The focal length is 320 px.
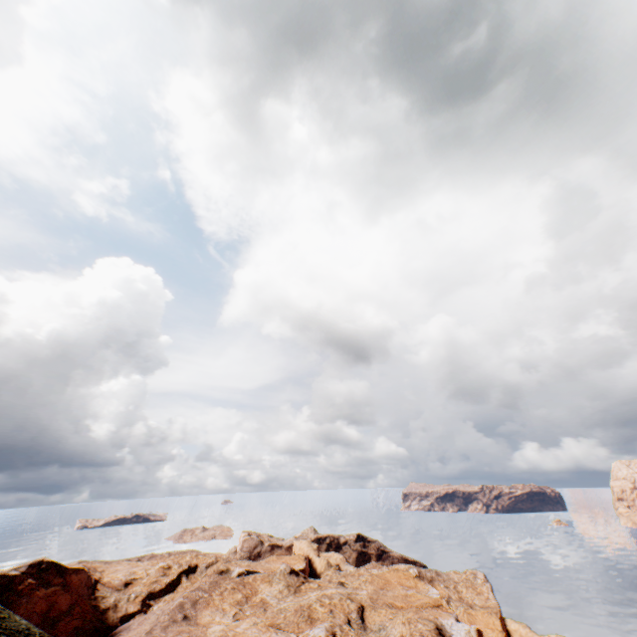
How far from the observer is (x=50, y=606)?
123 feet

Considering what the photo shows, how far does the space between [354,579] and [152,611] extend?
30254 millimetres

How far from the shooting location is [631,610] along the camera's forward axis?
2494 inches

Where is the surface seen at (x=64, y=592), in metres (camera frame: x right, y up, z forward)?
(-31.49, -33.95, 39.44)

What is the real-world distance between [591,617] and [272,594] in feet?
206

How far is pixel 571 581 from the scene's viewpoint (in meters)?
79.4

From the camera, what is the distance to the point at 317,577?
71312mm

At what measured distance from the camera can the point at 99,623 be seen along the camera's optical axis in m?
41.2

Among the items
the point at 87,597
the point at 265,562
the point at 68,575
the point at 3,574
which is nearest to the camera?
the point at 3,574

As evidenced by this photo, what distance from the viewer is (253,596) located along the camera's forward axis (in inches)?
1817

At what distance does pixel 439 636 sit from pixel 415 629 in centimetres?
237

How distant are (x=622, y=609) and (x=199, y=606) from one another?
82.3m

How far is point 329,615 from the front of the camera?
35312 mm

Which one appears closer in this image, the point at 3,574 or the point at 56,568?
the point at 3,574

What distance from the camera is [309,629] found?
32562 millimetres

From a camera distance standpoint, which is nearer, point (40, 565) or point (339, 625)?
point (339, 625)

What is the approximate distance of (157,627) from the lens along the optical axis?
35500mm

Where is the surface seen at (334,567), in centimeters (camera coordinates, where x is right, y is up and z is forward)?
(368, -5582, 7131)

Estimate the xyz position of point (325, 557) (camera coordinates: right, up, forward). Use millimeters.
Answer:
(1800, -57729, 76812)

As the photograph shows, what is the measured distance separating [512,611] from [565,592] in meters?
19.9

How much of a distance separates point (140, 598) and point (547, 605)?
79009 millimetres

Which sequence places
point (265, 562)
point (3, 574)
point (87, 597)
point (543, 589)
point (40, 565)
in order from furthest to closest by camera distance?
point (543, 589) → point (265, 562) → point (87, 597) → point (40, 565) → point (3, 574)

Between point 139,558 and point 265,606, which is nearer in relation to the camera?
point 265,606
